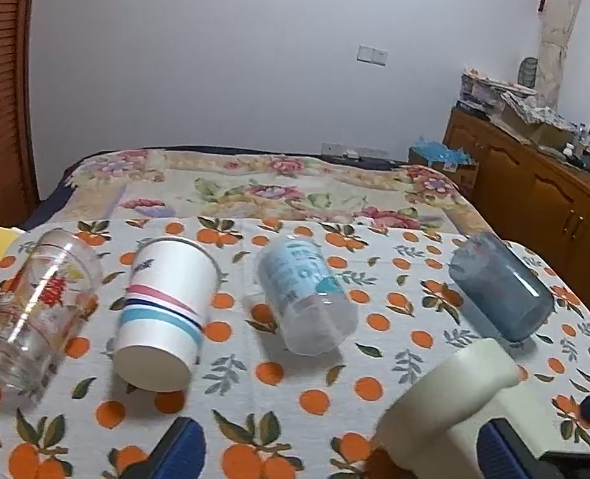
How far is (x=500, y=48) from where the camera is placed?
2.04 m

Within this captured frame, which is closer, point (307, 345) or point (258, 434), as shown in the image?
point (258, 434)

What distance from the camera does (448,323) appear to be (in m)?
0.33

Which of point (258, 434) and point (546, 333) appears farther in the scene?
point (546, 333)

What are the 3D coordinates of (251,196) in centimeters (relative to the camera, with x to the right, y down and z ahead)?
(-12.6, -12.8, 113.3)

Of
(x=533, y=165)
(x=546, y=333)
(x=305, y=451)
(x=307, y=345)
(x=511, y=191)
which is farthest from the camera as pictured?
(x=511, y=191)

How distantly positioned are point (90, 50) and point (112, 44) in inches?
4.89

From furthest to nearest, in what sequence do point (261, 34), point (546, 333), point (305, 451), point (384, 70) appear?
1. point (384, 70)
2. point (261, 34)
3. point (546, 333)
4. point (305, 451)

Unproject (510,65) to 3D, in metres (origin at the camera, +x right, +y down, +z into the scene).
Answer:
(1.336, -1.227, 2.112)

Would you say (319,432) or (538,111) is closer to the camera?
(319,432)

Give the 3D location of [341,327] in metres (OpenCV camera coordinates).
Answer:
(0.032, 0.061, 0.265)

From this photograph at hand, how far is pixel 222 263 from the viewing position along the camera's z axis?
36.0 centimetres

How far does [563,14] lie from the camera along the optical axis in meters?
1.57

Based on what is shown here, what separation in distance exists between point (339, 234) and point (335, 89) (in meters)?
1.89

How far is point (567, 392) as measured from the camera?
269 millimetres

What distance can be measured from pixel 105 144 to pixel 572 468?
2336mm

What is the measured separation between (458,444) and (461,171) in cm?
201.0

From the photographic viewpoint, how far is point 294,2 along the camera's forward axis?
70.90 inches

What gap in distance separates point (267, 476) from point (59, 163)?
92.35 inches

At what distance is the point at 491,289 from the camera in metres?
0.32

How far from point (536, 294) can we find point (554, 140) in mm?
1758

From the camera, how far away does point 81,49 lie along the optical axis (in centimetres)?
168.2

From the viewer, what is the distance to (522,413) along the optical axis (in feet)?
0.48
